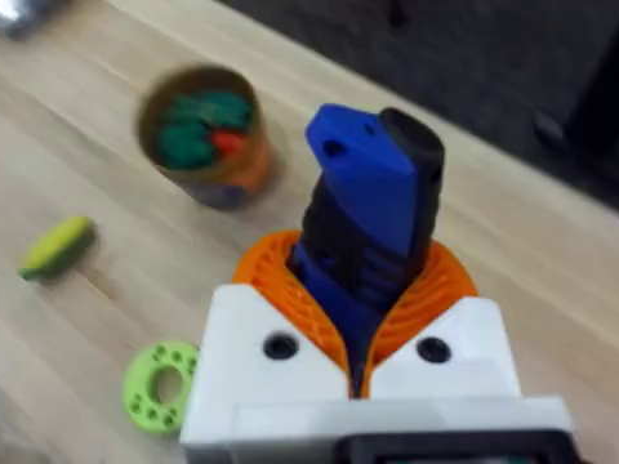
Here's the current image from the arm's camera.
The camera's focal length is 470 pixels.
Depth estimate for the spot at (61, 177), please. Roughly is fine. Say it as you would aloud. Answer: sixty-six centimetres
Quick one: depth of the spot at (522, 103)? Roughly is fine. Say it as you would aloud. Answer: one hundred fifty-four centimetres
Which one is closer to the lens, the spot at (601, 40) or the spot at (127, 355), in this image? Answer: the spot at (127, 355)
